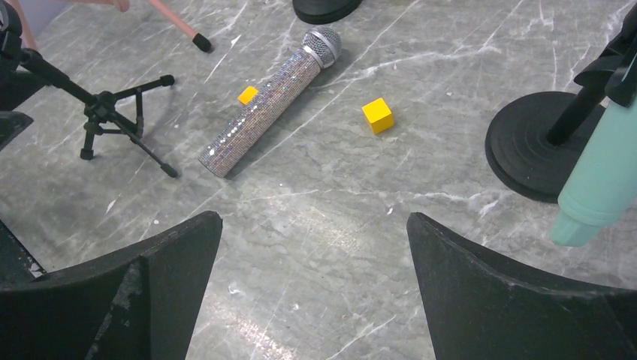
How far must I translate sideways so my jaws align with the glittery microphone near (267, 105)? Measure in m. Use signs: + is right.
Answer: -0.063
How far would the fingers have to move in a straight line to touch the mint microphone near (601, 180)? Measure in m.
Answer: 0.162
How much more must the gripper move forward for its fingers to be level with the glittery microphone near (267, 105)? Measure in m.
Answer: 0.234
